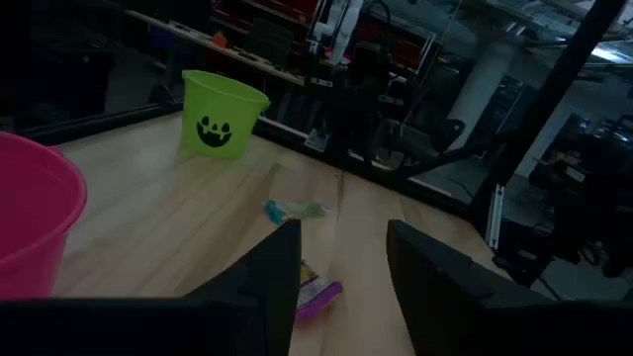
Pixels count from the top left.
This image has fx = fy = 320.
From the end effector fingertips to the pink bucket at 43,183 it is 20.5 cm.
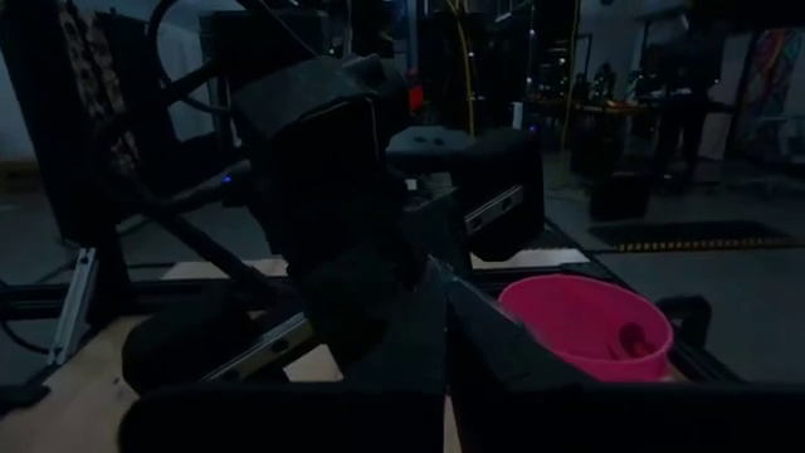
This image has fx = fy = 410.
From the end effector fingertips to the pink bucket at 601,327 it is 37.3 cm.
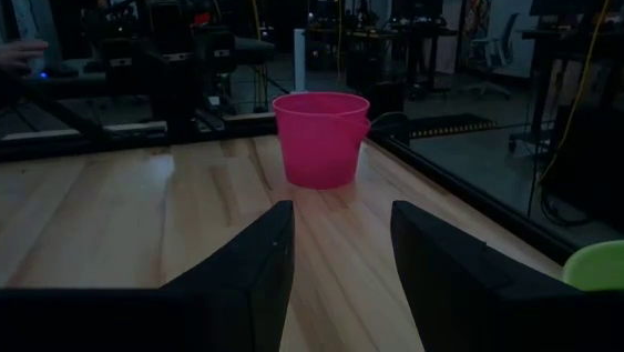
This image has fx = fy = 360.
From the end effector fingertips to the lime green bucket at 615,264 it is 19.1 cm.
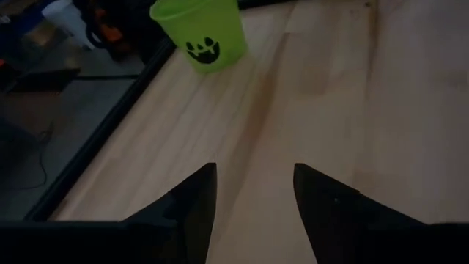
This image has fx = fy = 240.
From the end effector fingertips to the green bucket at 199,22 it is 30.7 cm.
